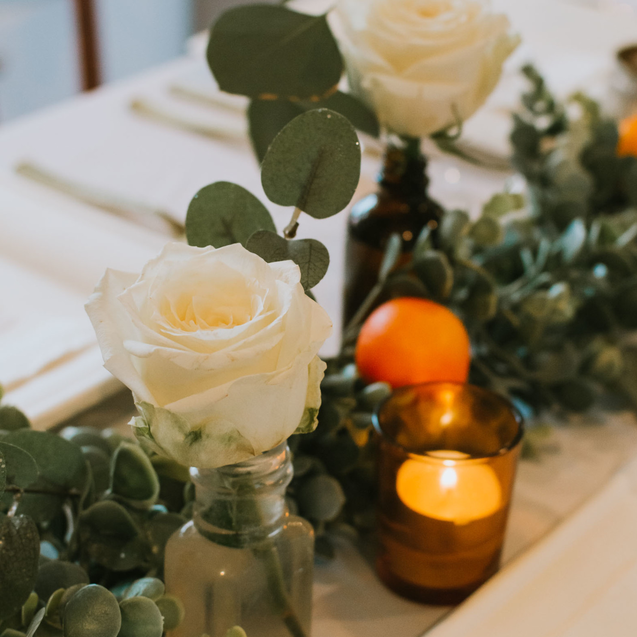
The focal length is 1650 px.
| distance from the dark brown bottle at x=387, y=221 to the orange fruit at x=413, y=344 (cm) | 8.3 |
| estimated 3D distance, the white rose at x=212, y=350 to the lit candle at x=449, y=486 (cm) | 16.0 |
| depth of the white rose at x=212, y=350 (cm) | 50.7 |
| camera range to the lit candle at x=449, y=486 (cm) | 63.4 |
